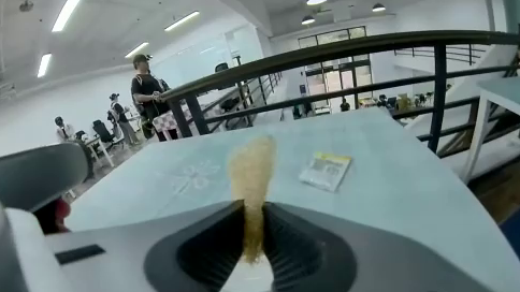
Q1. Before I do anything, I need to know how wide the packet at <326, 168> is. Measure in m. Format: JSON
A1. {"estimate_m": 0.078}

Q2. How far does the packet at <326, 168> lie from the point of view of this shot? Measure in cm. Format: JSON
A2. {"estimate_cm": 32.4}

